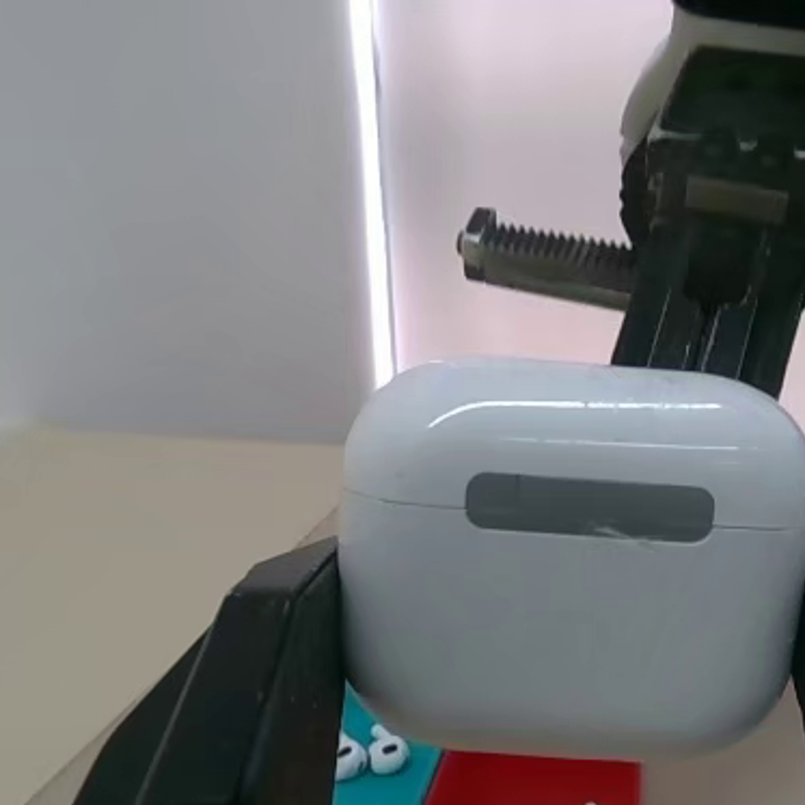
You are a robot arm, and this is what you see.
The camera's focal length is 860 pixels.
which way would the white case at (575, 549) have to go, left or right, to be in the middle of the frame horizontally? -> Left
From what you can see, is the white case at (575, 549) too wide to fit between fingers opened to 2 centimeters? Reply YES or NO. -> YES
